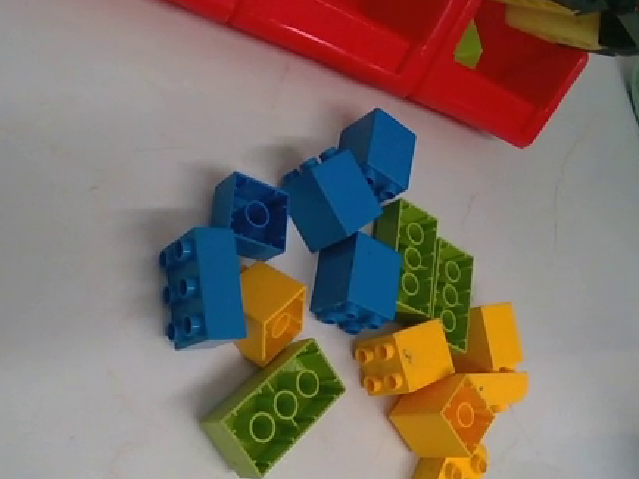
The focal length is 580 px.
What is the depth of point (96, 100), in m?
0.257
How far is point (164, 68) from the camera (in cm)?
28.1
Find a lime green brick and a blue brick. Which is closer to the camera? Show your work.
Lime green brick: at (452, 263), depth ≈ 34.8 cm
Blue brick: at (200, 263), depth ≈ 23.8 cm
Depths: 23.8 < 34.8
Closer: blue brick
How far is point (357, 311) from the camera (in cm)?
28.7
